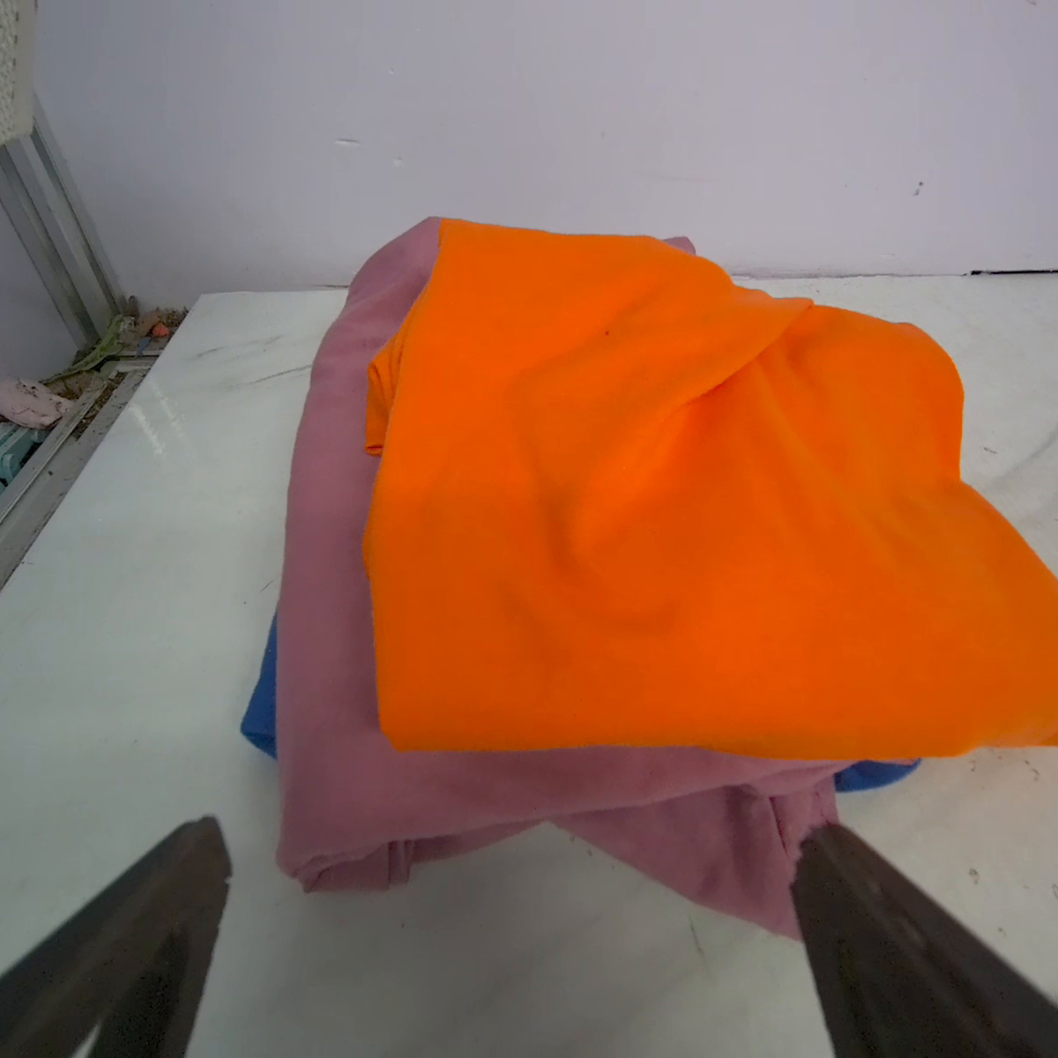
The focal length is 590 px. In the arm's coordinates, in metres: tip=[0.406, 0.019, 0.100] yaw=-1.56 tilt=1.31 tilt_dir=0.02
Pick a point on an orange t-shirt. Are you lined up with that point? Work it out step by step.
Orange t-shirt: pixel (682, 545)
Where the gripper would land if lowered vertically: (527, 992)
Gap right in the picture ≈ 0.038 m
Gap up in the picture ≈ 0.063 m
Picture right, in the arm's axes = (cos(yaw), sin(yaw)) = (cos(-1.56), sin(-1.56)) = (0.011, -1.000)
Picture up, in the arm's axes = (-sin(yaw), cos(yaw)) = (1.000, 0.011)
Move = gap right × picture right + gap up × picture up = 0.038 × (0.011, -1.000) + 0.063 × (1.000, 0.011) = (0.063, -0.037) m
Goal = tip + move = (0.406, 0.019) + (0.063, -0.037) = (0.469, -0.018) m
Length of the move = √(0.063² + (-0.037)²) = 0.073 m
Lined up (within 0.02 m)? 0.073 ≥ 0.02, so no
